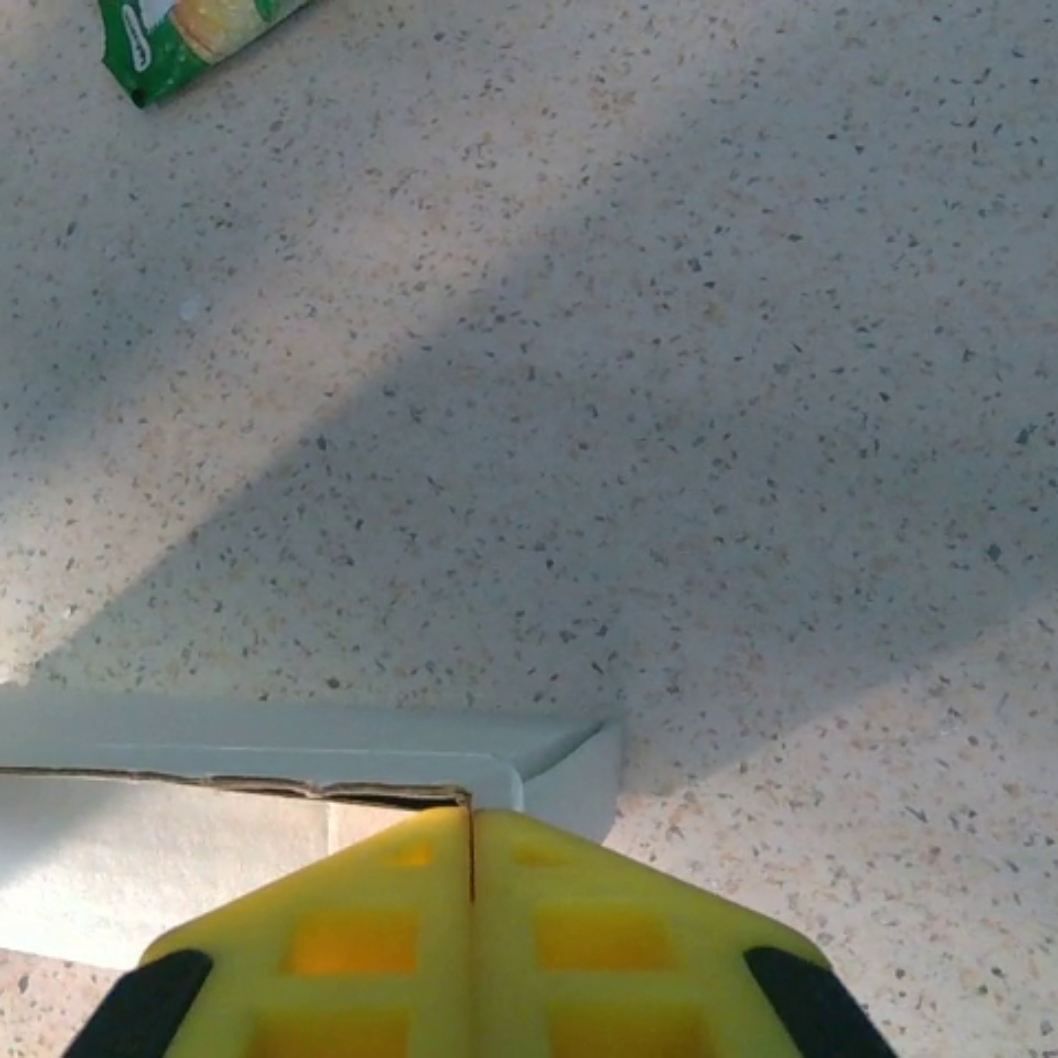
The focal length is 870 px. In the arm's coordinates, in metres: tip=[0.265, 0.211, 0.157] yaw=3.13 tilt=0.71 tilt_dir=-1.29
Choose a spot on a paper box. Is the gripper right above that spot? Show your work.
Paper box: pixel (65, 825)
Spot straight below the gripper: (598, 786)
Error right in the image ≈ -0.063 m
Error up in the image ≈ 0.000 m
Image right, in the arm's axes = (cos(yaw), sin(yaw)) = (cos(3.13), sin(3.13)) = (-1.000, 0.012)
Image up, in the arm's axes = (-sin(yaw), cos(yaw)) = (-0.012, -1.000)
Move = error right · image right + error up · image up = -0.063 · (-1.000, 0.012) + 0.000 · (-0.012, -1.000) = (0.063, -0.001) m
New position = tip + move = (0.265, 0.211) + (0.063, -0.001) = (0.328, 0.210) m
Distance to move = √(0.063² + (-0.001)²) = 0.063 m
Lined up (within 0.02 m)? 0.063 ≥ 0.02, so no
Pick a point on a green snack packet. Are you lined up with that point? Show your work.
Green snack packet: pixel (162, 42)
Spot straight below the gripper: (598, 786)
Error right in the image ≈ -0.142 m
Error up in the image ≈ 0.248 m
Image right, in the arm's axes = (cos(yaw), sin(yaw)) = (cos(3.13), sin(3.13)) = (-1.000, 0.012)
Image up, in the arm's axes = (-sin(yaw), cos(yaw)) = (-0.012, -1.000)
Move = error right · image right + error up · image up = -0.142 · (-1.000, 0.012) + 0.248 · (-0.012, -1.000) = (0.139, -0.250) m
New position = tip + move = (0.265, 0.211) + (0.139, -0.250) = (0.404, -0.039) m
Distance to move = √(0.139² + (-0.250)²) = 0.286 m
Lined up (within 0.02 m)? 0.286 ≥ 0.02, so no
